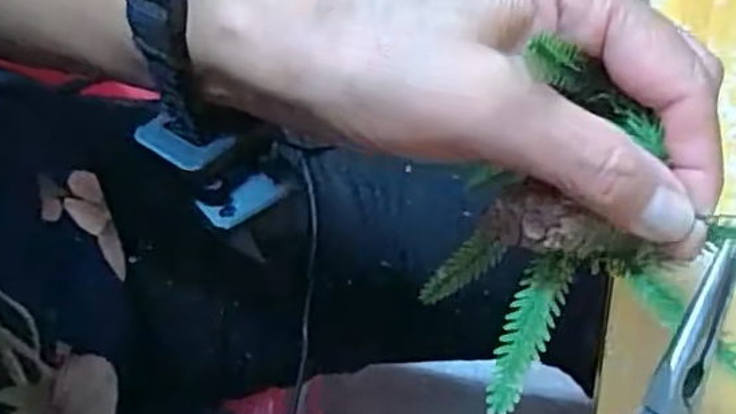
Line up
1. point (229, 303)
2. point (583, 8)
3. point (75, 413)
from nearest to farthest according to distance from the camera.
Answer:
point (583, 8) < point (75, 413) < point (229, 303)

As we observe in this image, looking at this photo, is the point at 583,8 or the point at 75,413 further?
the point at 75,413

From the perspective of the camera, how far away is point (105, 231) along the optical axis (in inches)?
16.31

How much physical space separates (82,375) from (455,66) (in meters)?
0.242

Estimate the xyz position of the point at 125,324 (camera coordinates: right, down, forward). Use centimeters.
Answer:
(-12.0, 6.0, 41.4)

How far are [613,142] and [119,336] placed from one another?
0.303m

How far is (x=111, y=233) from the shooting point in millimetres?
416

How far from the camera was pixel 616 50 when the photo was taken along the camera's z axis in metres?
0.191

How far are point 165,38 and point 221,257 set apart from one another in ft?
0.686

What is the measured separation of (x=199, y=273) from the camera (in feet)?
1.414

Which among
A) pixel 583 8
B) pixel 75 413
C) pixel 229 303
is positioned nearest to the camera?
pixel 583 8

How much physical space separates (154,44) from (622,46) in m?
0.136

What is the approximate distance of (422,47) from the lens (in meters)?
0.189

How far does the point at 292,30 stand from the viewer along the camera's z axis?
204 mm

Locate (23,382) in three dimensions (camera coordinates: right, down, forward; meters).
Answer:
(-0.122, 0.063, 0.301)

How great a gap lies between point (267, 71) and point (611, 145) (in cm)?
9.0

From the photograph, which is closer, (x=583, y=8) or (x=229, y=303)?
(x=583, y=8)

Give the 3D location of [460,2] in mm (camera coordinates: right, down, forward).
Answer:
(23, -50, 191)

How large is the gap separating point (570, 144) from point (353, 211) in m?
0.262

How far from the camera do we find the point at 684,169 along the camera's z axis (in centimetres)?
18.9

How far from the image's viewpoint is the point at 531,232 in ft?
0.664

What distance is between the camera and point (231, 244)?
0.430 m
